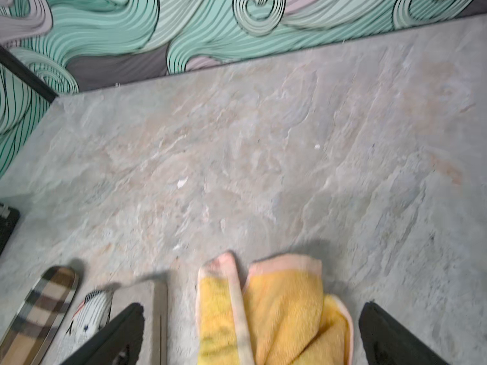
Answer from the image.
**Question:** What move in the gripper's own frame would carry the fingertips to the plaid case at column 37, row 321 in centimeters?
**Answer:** Left by 31cm; down by 21cm; forward by 14cm

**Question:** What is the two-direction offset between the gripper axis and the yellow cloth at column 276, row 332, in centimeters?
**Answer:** Right by 2cm; down by 14cm

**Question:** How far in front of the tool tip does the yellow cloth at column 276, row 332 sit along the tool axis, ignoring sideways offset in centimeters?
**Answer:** 9cm

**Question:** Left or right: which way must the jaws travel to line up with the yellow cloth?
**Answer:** Right

